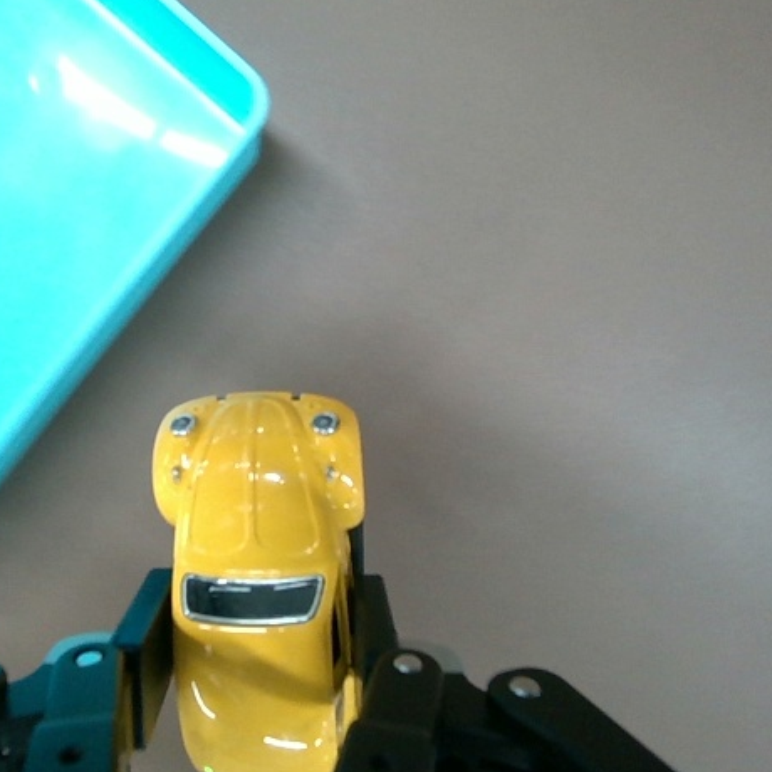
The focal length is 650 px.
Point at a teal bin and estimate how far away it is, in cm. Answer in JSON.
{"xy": [99, 329], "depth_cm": 28.7}
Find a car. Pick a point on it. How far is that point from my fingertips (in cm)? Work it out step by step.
Where the fingertips would meet: at (264, 632), depth ≈ 16.4 cm
Car: at (257, 596), depth ≈ 13.5 cm
Forward = object depth - fingertip depth = 13.5 - 16.4 = -2.9 cm
Right of the fingertips ≈ 0.0 cm
Down from the fingertips ≈ -1.9 cm
Straight-line distance = √(forward² + right² + down²) = √((-2.9)² + 0.0² + (-1.9)²) = 3.5 cm
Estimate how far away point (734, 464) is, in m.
0.38
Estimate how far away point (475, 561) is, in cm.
39.3
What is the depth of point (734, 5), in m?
0.34
